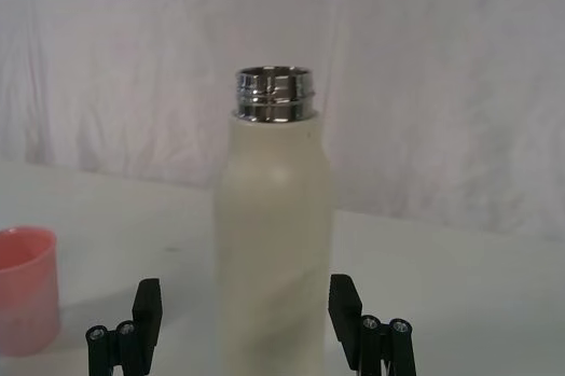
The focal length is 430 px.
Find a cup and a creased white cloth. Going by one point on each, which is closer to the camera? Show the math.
Cup: pixel (15, 289), depth ≈ 30.8 cm
Creased white cloth: pixel (97, 69), depth ≈ 72.4 cm
Comparison: 30.8 < 72.4
Closer: cup
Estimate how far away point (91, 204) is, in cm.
60.0
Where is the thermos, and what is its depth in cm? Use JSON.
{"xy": [272, 237], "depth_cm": 20.7}
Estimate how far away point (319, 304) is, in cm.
23.1
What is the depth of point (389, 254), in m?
0.454
